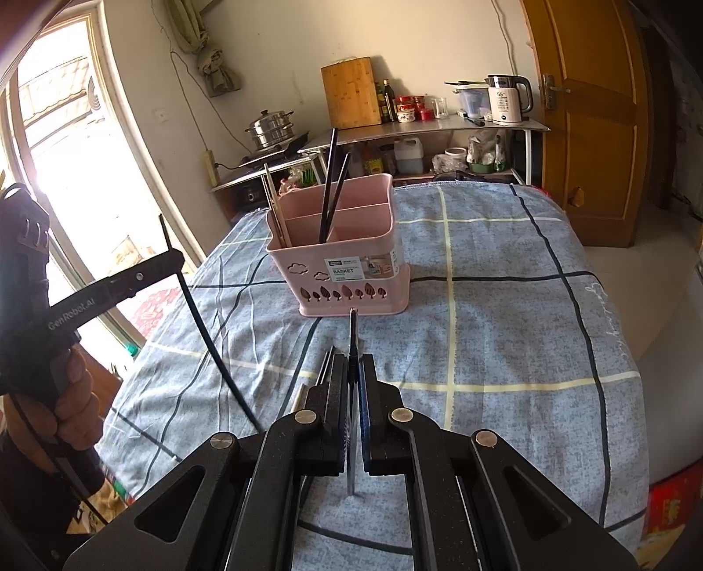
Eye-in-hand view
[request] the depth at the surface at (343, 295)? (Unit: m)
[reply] 0.328 meters
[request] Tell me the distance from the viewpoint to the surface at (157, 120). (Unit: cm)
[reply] 96.2 centimeters
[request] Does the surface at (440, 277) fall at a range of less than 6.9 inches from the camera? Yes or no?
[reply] no
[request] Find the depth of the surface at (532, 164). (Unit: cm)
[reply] 101.4 centimeters
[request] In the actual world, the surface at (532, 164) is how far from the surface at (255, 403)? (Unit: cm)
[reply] 148.4 centimeters
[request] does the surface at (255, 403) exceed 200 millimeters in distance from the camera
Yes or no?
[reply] yes
